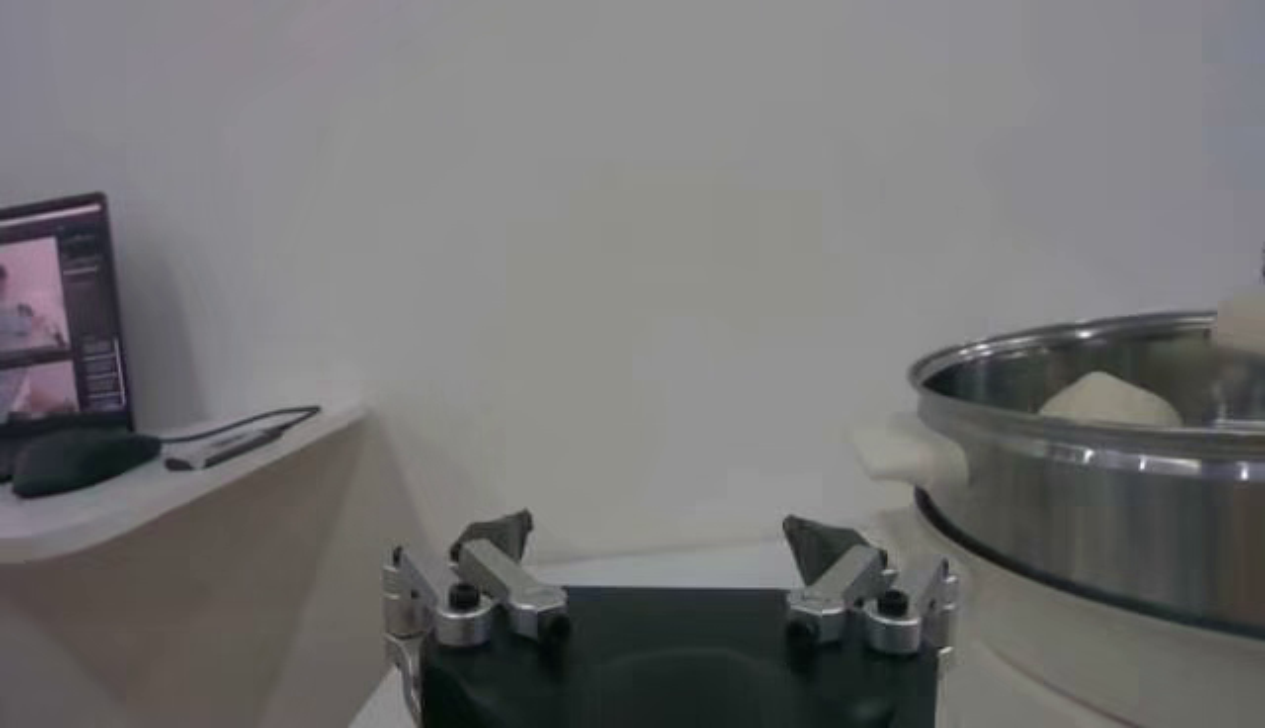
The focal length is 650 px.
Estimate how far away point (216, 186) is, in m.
0.70
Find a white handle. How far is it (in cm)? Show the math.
Position in the image: (906, 454)
Endpoints: (850, 439), (964, 460)
Size in the image = √((964 - 850)² + (460 - 439)²) = 116 px
Real size ≈ 6.1 cm
Depth = focal length · real size / size in the image = 650 · 6.1 / 116 = 34.2 cm
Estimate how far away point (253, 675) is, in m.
0.79
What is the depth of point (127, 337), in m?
0.74
